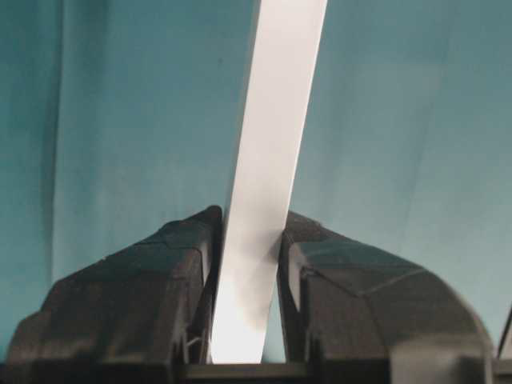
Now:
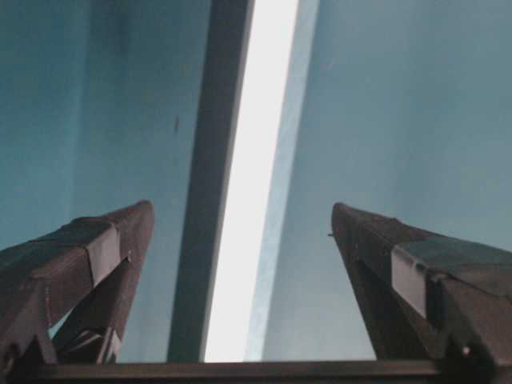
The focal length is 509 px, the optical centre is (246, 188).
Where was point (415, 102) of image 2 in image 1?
[347, 79]
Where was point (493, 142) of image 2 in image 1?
[387, 101]
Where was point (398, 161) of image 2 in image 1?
[337, 108]
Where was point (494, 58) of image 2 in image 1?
[390, 57]
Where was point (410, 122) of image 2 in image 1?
[344, 88]
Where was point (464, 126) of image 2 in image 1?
[372, 91]
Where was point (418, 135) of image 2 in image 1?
[348, 96]
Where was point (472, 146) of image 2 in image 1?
[376, 102]
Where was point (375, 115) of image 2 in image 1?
[326, 85]
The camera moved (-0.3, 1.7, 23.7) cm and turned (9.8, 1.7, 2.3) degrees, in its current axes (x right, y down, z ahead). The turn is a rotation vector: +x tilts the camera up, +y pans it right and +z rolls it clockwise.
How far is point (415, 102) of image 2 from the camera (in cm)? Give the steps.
Match in image 1: (347, 79)
Lens distortion: small
Corrected for the turn = (347, 79) rotated by (-9.8, -1.7, -2.3) degrees = (327, 164)
Shift in x = 327 - 415 = -88 px
Pixels from centre = 327 - 246 = 81 px
Depth = (focal length * move right - pixels from centre * move ahead) / shift = (509 * (-0.3) - 81 * 23.7) / (-88) = (-152.7 - 1919.7) / (-88) = -2072.4 / (-88) = 23.6 cm
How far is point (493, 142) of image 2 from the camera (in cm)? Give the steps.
Match in image 1: (387, 101)
Lens distortion: small
Corrected for the turn = (387, 101) rotated by (-9.8, -1.7, -2.3) degrees = (367, 184)
Shift in x = 367 - 493 = -126 px
Pixels from centre = 367 - 246 = 121 px
Depth = (focal length * move right - pixels from centre * move ahead) / shift = (509 * (-0.3) - 121 * 23.7) / (-126) = (-152.7 - 2867.7) / (-126) = -3020.4 / (-126) = 24.0 cm
